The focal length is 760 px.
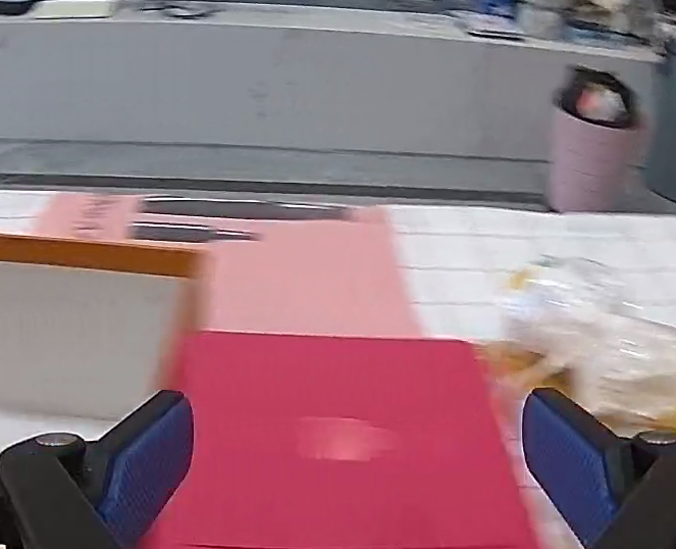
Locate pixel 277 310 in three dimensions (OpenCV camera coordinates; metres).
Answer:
(-0.041, 0.025, 0.520)

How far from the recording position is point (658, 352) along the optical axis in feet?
1.191

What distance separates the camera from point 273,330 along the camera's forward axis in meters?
0.500

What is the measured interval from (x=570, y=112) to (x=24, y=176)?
1.205m

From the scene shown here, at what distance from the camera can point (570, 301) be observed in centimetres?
39.9

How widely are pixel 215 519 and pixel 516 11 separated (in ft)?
6.298

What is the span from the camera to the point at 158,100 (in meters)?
1.740

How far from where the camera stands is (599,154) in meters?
1.519

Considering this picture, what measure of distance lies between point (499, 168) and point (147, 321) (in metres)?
1.600

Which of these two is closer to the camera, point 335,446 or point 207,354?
point 335,446

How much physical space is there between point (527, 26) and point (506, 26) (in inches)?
2.23

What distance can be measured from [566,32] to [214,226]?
1.534m

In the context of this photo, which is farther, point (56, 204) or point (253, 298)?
point (56, 204)

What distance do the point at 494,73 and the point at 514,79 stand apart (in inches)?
2.16

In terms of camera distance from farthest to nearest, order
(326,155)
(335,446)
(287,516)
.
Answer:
(326,155), (335,446), (287,516)

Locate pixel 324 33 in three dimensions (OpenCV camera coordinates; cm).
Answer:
(-3.2, -55.2, 170.0)

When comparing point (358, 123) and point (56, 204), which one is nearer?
point (56, 204)

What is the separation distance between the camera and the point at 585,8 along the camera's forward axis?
6.109 feet

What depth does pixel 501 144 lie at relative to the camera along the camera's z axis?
186.4cm

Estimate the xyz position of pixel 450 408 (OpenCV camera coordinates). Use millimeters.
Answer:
(40, 48, 270)

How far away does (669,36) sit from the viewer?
5.903 feet

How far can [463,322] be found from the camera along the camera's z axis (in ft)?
1.730

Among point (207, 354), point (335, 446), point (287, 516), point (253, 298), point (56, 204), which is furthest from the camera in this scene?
point (56, 204)
